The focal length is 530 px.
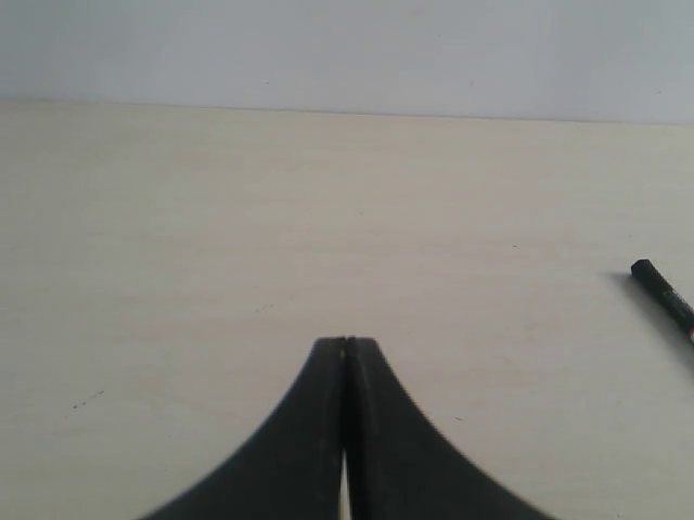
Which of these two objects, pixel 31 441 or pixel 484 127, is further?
pixel 484 127

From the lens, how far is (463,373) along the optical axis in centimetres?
33.6

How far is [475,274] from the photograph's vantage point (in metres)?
0.416

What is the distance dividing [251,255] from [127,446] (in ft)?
0.567

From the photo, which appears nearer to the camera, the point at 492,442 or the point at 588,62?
the point at 492,442

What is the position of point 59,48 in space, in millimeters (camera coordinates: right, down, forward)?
(-319, -210, 601)

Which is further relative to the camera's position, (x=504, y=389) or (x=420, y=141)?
(x=420, y=141)

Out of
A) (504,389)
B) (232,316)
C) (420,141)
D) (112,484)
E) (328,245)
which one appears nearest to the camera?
(112,484)

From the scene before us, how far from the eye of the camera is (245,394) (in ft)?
1.035

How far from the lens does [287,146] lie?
0.581 meters

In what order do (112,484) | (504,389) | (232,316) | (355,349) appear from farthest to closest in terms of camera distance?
(232,316) → (504,389) → (112,484) → (355,349)

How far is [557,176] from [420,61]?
0.690 ft

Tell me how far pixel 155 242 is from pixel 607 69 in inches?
22.13

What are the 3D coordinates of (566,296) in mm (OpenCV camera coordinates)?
(165, 45, 400)

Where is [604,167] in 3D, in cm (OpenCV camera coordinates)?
(27.7, -7.3, 57.6)

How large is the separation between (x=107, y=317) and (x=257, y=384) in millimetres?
119

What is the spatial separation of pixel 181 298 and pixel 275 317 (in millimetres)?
70

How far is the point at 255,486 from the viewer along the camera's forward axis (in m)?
0.064

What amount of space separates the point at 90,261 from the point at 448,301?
0.271 metres

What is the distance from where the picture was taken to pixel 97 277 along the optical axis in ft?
1.292

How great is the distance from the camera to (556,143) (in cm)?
62.0

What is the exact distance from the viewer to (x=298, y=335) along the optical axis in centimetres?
35.6

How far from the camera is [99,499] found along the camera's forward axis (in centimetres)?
26.3
